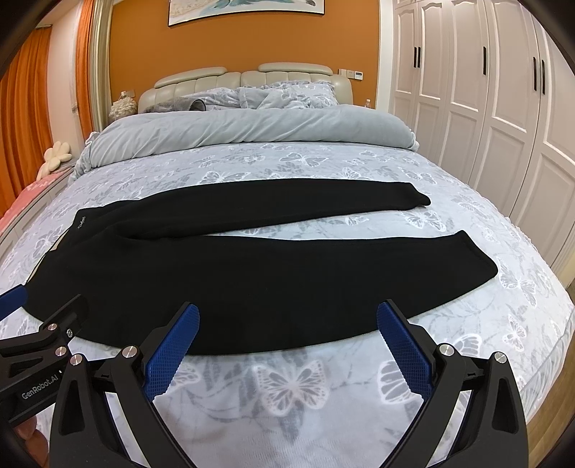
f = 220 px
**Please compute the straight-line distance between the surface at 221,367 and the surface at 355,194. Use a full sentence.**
In the real scene, the surface at 221,367 and the surface at 355,194 are separated by 40.2cm, point to point.

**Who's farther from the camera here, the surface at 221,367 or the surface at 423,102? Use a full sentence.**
Of the surface at 221,367 and the surface at 423,102, the one farther from the camera is the surface at 423,102.

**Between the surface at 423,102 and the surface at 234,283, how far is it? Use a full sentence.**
The surface at 234,283 and the surface at 423,102 sit about 208.7cm from each other.

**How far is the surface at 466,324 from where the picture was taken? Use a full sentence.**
The image puts the surface at 466,324 at a depth of 21.1cm.

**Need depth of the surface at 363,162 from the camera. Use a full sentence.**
Along the camera's viewing axis, the surface at 363,162 is 67.5cm out.

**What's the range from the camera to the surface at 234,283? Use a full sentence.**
The distance from the camera to the surface at 234,283 is 26.6cm.

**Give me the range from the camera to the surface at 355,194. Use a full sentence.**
From where the picture was taken, the surface at 355,194 is about 45.1cm away.

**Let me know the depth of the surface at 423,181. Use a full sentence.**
The z-distance from the camera to the surface at 423,181 is 58.3cm.

